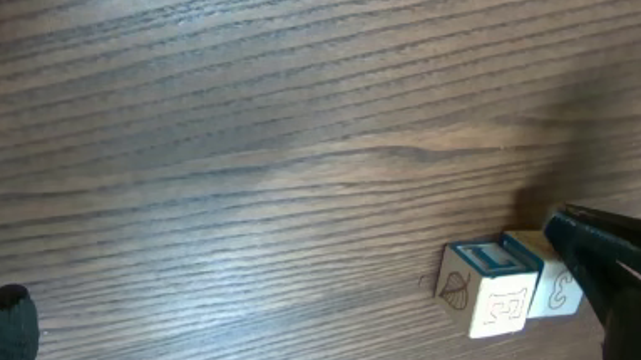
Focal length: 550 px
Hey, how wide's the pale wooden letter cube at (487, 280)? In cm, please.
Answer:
4.0 cm
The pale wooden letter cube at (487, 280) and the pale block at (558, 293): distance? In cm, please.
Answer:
4.4 cm
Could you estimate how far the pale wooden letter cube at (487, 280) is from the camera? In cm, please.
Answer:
22.7 cm
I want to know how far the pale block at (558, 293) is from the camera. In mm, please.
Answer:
246 mm
